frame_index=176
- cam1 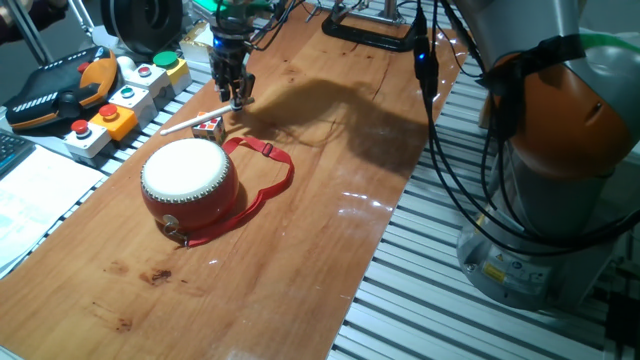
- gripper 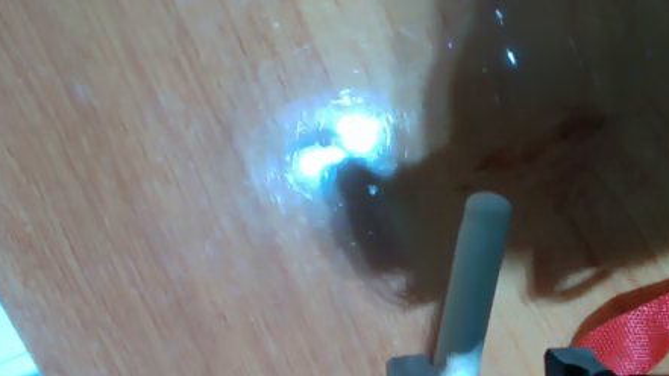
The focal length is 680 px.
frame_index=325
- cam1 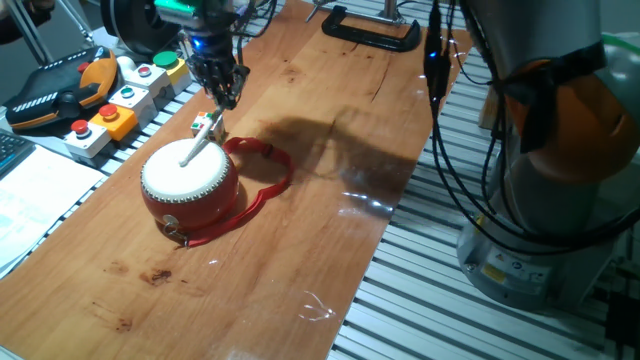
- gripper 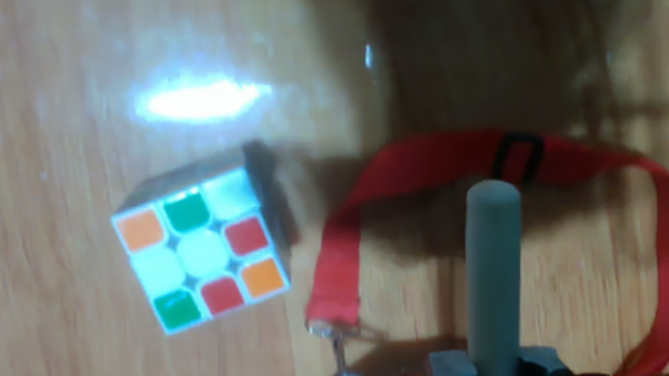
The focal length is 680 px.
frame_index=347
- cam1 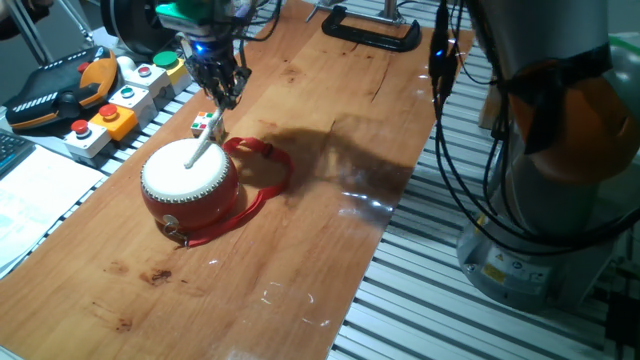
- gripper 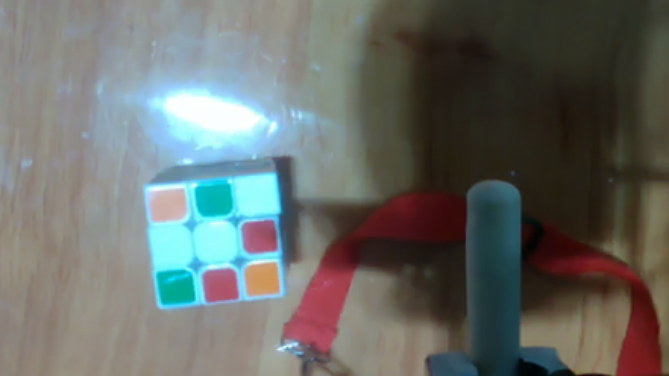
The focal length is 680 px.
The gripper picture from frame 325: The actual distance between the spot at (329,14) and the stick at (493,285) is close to 18.8cm.
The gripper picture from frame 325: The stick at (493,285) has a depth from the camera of 16.2cm.
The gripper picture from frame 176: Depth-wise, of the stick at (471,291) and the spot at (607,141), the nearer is the stick at (471,291).
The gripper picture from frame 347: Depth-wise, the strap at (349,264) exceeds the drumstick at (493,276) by 19.0cm.
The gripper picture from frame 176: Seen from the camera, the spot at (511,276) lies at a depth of 27.7cm.
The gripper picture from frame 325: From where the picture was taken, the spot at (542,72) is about 32.8cm away.
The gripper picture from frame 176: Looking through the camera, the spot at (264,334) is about 29.0cm away.
